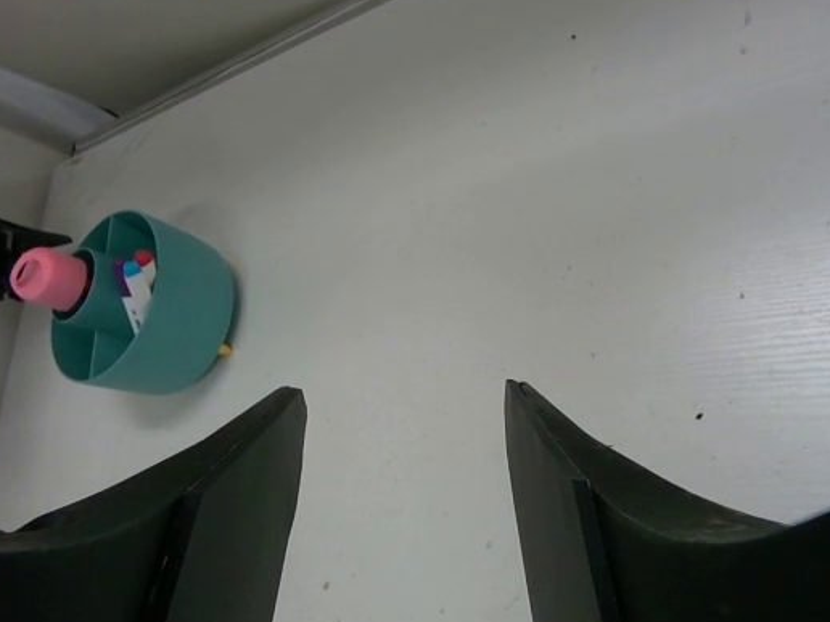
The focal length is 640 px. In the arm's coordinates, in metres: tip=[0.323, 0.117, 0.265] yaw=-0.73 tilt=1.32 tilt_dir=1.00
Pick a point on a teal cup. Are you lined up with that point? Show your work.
Teal cup: at (160, 359)
Spot straight below the gripper: (664, 497)
Gap right in the picture ≈ -0.355 m
Gap up in the picture ≈ 0.127 m
Picture right, in the arm's axes = (cos(yaw), sin(yaw)) = (cos(-0.73), sin(-0.73)) = (0.745, -0.667)
Picture up, in the arm's axes = (-sin(yaw), cos(yaw)) = (0.667, 0.745)
Move = gap right * picture right + gap up * picture up = -0.355 * (0.745, -0.667) + 0.127 * (0.667, 0.745) = (-0.180, 0.331) m
Goal = tip + move = (0.323, 0.117) + (-0.180, 0.331) = (0.143, 0.448) m
Length of the move = sqrt((-0.180)^2 + 0.331^2) = 0.377 m
Lined up (within 0.02 m)? 0.377 >= 0.02, so no
